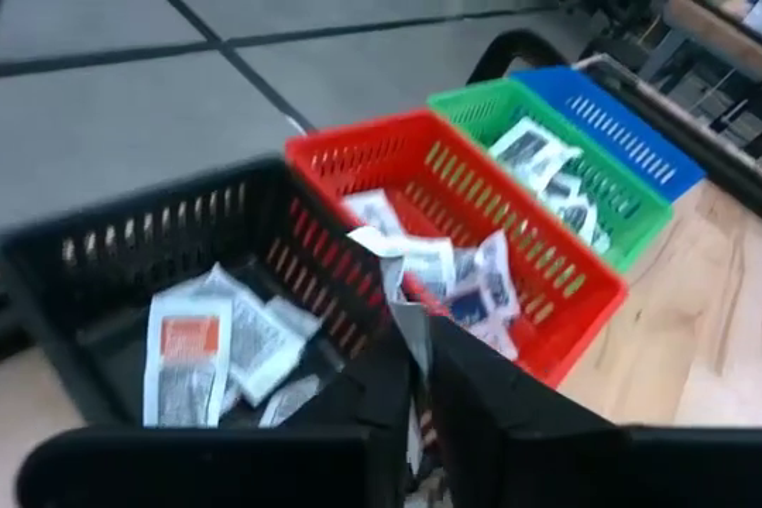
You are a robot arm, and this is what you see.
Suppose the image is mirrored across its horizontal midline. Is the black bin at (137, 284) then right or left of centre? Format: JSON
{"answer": "left"}

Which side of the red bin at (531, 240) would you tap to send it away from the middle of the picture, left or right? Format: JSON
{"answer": "left"}

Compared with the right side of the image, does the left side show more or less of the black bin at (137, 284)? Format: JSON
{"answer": "more"}

